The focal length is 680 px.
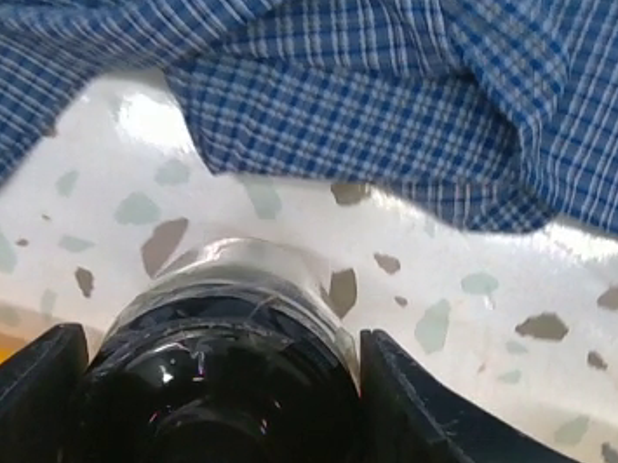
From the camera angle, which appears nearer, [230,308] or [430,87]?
[230,308]

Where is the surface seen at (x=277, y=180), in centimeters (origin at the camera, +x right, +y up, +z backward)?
(-1.3, 2.0, -26.9)

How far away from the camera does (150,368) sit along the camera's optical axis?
0.12 m

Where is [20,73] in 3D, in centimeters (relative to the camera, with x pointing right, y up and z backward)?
(-11.4, 6.2, -26.0)

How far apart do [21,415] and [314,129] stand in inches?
5.83

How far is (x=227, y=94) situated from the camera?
23.0 centimetres

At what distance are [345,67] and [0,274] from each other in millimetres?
166

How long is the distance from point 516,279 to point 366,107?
0.10 metres

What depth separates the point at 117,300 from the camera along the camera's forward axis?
0.27 metres

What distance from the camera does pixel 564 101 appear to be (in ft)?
0.74

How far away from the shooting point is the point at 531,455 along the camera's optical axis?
0.08 meters

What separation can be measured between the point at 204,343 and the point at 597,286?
0.20 meters

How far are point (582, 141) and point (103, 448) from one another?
18.1cm

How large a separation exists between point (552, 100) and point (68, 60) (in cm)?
17.0

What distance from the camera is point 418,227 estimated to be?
0.878ft

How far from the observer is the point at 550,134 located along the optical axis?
227 millimetres

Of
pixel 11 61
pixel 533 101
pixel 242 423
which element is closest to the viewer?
pixel 242 423

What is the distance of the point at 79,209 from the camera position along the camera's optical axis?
0.27m

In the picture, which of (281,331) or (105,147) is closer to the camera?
(281,331)

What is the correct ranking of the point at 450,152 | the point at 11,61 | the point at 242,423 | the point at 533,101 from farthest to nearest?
the point at 11,61 → the point at 450,152 → the point at 533,101 → the point at 242,423

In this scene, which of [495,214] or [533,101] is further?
[495,214]

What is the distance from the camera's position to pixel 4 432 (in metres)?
0.09

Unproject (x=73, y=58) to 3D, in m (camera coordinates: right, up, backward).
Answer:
(-0.088, 0.064, -0.246)
